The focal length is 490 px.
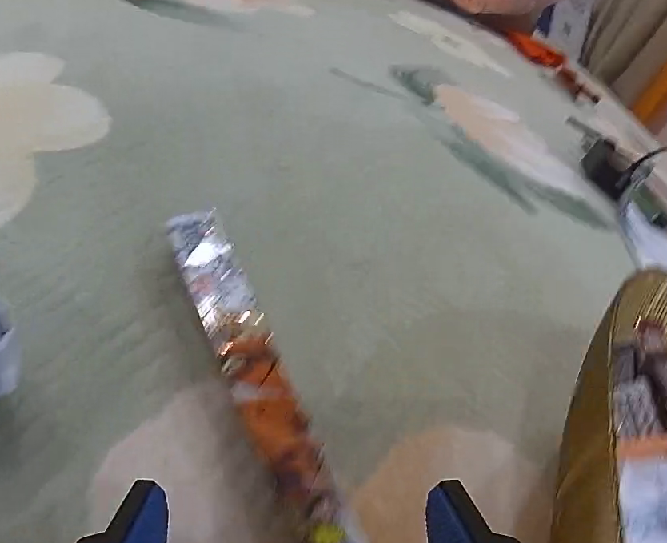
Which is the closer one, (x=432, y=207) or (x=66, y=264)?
(x=66, y=264)

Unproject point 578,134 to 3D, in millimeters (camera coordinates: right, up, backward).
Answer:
(327, 196, -590)

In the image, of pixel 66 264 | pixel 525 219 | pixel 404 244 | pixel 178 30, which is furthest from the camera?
pixel 178 30

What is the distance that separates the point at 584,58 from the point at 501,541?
2.256 metres

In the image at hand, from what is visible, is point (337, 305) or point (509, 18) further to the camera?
point (509, 18)

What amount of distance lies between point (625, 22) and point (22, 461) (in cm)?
223.5

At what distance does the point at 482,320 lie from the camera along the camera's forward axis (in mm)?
222

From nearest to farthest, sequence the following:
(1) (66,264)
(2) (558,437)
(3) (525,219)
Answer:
(1) (66,264)
(2) (558,437)
(3) (525,219)

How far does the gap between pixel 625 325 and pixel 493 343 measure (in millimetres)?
68

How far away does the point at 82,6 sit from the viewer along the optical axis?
34.3cm

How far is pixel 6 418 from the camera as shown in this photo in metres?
0.113

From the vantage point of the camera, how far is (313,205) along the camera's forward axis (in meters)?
0.232

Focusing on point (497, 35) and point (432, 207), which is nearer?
point (432, 207)

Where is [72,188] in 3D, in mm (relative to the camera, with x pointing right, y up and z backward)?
(-108, 39, -186)

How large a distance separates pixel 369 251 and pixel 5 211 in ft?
0.515

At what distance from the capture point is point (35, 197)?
0.575 ft

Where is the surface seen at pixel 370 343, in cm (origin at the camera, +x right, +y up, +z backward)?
(1.4, -2.7, -18.5)

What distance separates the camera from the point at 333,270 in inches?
8.08

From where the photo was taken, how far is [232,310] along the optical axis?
0.147 meters

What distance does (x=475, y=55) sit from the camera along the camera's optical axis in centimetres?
65.9

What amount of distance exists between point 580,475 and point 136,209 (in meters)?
0.182

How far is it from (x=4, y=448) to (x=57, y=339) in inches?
1.57

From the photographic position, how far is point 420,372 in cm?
18.5
